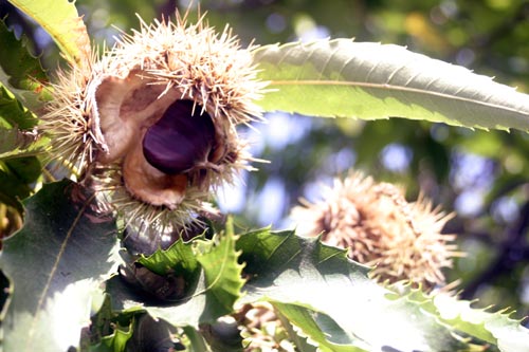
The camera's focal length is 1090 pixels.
**Question:** How much farther into the scene does the spiny chestnut burr at pixel (381, 229) lie than the dark brown chestnut nut at pixel (179, 139)? [centimeters]
**Answer:** 8.0 cm.

**Question:** For the surface at (225, 131) and the surface at (306, 224), which is farther from the camera?
**Answer:** The surface at (306, 224).

**Question:** What distance separates the surface at (222, 76) from the camera? [centimeters]
**Answer:** 35.9 cm.

**Question:** Where along the depth axis is the surface at (133, 160), counting from the camera? [centimeters]
**Answer:** 35.3 cm.

